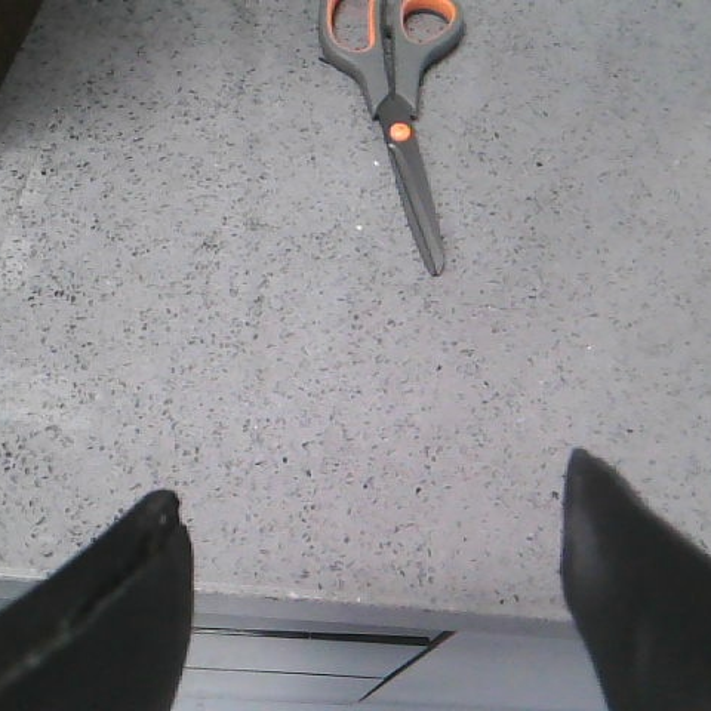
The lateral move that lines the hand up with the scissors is 0.7 centimetres right.
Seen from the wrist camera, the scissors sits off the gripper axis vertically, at 6.9 centimetres up.
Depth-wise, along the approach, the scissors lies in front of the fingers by 30.7 centimetres.
